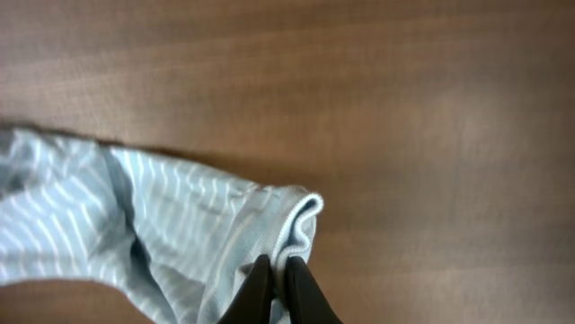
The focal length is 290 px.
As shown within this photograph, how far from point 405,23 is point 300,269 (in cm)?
16.9

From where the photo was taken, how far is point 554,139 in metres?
0.193

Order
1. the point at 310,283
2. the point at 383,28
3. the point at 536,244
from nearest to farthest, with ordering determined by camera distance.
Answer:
the point at 310,283, the point at 383,28, the point at 536,244

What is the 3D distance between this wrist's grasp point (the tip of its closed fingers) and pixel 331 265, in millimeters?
129

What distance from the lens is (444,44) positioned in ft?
0.600

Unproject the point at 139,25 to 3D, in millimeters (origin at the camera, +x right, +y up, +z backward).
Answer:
(-92, 86, -183)

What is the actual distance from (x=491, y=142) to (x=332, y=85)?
0.374 feet

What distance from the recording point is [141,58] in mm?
187

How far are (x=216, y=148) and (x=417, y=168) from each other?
137 millimetres

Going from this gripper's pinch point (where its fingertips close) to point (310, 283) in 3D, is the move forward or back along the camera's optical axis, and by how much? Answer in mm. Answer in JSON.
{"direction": "back", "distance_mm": 23}

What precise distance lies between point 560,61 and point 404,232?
0.147 metres

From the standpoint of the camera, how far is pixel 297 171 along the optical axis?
0.653 ft

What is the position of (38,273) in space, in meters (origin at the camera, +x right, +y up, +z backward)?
(-0.177, -0.080, -0.207)

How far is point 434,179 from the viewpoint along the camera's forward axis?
0.199 m

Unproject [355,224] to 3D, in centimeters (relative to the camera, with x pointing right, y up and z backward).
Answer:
(5.0, -4.5, -20.6)

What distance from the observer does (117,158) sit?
0.631 ft

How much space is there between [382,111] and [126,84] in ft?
0.554

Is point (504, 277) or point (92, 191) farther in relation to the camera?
point (504, 277)

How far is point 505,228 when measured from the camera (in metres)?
0.205

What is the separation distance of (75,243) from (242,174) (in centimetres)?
12.4

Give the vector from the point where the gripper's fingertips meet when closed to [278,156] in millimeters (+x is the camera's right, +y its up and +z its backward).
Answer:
(-4, 38, -103)

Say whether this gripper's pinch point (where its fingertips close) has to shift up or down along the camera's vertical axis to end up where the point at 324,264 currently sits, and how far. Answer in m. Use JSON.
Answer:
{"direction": "down", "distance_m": 0.040}

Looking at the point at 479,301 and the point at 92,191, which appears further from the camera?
the point at 479,301

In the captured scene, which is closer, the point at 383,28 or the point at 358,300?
the point at 383,28

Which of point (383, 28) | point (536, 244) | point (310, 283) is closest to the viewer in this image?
point (310, 283)

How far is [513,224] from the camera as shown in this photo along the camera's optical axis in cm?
20.4

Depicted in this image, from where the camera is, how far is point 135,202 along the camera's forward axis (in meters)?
0.194
